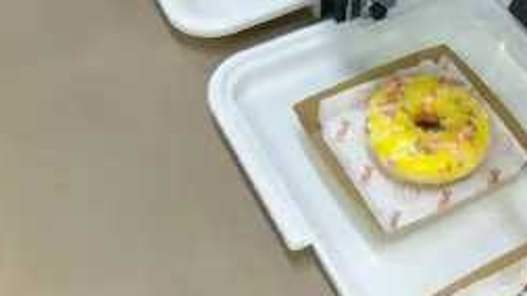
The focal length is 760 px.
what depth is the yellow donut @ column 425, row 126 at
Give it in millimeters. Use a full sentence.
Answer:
From where the picture was taken, the yellow donut @ column 425, row 126 is about 551 millimeters away.
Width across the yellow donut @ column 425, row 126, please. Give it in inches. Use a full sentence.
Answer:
The real-world width of the yellow donut @ column 425, row 126 is close to 3.6 inches.
